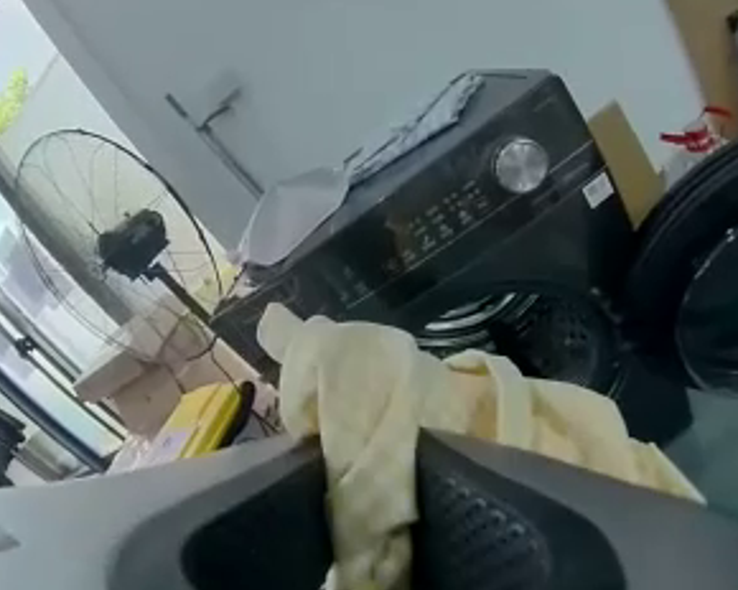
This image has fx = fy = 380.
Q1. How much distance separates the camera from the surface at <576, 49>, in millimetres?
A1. 948 millimeters

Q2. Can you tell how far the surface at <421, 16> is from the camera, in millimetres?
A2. 919 millimeters

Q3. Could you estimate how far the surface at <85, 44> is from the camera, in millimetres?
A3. 927 millimeters

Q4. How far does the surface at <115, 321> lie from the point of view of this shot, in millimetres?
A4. 1903 millimeters

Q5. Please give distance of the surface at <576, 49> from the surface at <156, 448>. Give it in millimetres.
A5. 1803 millimeters

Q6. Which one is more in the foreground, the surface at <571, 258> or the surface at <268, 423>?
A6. the surface at <571, 258>

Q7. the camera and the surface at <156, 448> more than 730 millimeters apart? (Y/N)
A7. Y

